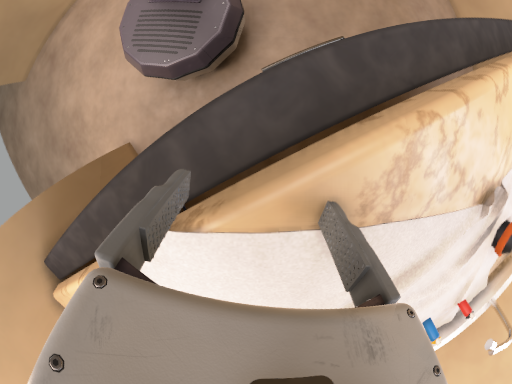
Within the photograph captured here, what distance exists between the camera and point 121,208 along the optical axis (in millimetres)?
219

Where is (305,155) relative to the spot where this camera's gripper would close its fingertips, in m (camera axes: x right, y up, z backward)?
(0.039, 0.036, -0.014)

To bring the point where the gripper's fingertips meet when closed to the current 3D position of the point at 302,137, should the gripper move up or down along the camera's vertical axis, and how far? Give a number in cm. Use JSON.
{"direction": "up", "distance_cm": 5.8}

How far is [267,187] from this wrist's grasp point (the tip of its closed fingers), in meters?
0.012

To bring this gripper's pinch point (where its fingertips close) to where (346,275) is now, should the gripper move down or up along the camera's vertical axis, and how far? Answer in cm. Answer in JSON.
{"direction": "down", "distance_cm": 4.2}

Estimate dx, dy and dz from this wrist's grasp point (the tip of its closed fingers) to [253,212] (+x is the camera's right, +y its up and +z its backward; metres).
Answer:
(-0.004, -0.011, -0.006)

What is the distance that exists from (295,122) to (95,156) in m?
1.340

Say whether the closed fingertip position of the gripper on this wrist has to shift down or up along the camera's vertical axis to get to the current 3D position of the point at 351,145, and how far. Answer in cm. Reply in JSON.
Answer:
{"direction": "up", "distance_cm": 4.1}

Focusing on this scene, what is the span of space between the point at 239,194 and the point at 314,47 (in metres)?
0.710

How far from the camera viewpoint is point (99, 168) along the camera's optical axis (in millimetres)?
680

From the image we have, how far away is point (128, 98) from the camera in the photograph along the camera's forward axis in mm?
833

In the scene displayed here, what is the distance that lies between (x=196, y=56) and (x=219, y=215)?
0.680m

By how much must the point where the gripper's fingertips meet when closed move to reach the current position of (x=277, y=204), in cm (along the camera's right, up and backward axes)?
(1.4, -0.4, -0.2)

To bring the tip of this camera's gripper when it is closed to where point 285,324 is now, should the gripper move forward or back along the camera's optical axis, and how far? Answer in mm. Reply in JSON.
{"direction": "back", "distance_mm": 106}

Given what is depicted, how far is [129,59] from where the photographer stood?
0.573m

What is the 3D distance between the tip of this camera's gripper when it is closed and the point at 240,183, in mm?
43

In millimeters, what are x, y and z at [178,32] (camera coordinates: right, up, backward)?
(-281, 579, -517)

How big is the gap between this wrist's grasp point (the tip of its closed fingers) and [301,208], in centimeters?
3.4

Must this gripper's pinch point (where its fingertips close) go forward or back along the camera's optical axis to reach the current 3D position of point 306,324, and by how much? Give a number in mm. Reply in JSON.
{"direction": "back", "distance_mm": 106}

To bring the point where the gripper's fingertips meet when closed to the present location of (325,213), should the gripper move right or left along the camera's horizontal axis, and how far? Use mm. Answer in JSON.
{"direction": "right", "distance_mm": 51}
